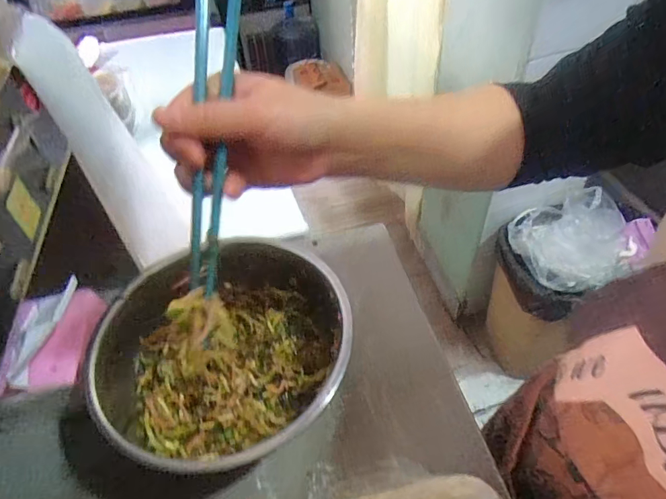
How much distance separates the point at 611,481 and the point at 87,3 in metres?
2.020

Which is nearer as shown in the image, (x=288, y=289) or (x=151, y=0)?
(x=288, y=289)

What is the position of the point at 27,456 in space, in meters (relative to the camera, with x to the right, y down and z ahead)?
(-0.267, 0.181, 0.384)

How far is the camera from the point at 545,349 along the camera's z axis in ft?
4.401

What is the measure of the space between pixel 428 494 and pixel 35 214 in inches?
13.51

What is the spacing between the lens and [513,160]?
347 mm

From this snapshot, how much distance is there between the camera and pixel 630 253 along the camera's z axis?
112.6cm

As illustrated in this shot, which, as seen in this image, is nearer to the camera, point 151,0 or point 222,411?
point 222,411

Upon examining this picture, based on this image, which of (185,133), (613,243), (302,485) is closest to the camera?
(185,133)

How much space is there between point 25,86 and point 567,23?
93.6 cm

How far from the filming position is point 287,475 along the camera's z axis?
1.203ft

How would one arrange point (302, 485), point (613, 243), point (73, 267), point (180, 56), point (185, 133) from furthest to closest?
1. point (180, 56)
2. point (613, 243)
3. point (73, 267)
4. point (302, 485)
5. point (185, 133)

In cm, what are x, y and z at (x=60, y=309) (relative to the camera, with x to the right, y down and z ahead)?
(-25.2, 5.6, 40.5)

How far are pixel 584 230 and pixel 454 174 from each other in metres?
0.952

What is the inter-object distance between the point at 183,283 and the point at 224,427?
151 millimetres

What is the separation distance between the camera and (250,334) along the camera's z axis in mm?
449

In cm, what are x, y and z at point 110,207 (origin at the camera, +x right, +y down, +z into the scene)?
(-22.3, -4.3, 43.9)

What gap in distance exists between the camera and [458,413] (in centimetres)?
39.6

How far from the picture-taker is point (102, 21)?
5.544ft

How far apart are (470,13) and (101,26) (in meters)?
1.478

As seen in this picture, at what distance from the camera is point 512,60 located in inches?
40.60

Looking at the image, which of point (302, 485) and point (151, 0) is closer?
point (302, 485)

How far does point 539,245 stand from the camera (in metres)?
1.145
